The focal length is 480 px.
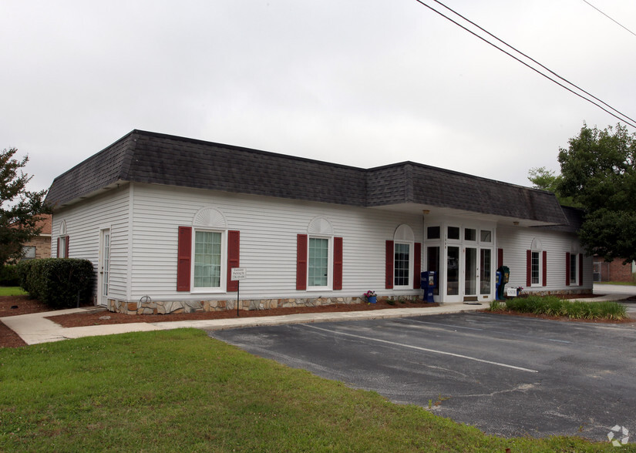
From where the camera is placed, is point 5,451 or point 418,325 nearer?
point 5,451

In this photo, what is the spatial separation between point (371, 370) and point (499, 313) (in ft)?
34.0

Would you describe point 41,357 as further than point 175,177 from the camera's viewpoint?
No

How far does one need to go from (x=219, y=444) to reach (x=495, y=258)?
17939mm

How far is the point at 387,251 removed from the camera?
17219 mm

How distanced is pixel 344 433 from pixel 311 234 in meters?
11.0

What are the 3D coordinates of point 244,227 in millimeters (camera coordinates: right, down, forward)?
(-2110, 33, 13922)

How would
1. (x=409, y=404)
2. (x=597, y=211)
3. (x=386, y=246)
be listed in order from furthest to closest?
(x=597, y=211)
(x=386, y=246)
(x=409, y=404)

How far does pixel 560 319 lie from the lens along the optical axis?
1473cm

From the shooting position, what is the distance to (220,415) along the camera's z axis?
487 cm

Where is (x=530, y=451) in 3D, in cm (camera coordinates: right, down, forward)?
(186, 196, 422)

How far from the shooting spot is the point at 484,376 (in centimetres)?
716

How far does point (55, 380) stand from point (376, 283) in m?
12.1

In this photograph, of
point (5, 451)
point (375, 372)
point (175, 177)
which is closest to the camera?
point (5, 451)

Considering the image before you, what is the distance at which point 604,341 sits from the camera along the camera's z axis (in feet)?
34.7

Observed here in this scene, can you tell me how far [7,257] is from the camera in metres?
10.1

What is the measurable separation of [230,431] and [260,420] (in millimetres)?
382

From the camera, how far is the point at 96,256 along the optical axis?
47.5ft

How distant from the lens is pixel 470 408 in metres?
5.52

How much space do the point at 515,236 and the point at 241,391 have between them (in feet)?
63.7

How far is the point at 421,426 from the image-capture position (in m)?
4.73

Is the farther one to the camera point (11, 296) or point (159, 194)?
point (11, 296)

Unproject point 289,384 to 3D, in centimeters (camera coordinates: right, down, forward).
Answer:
(-35, 197, 600)
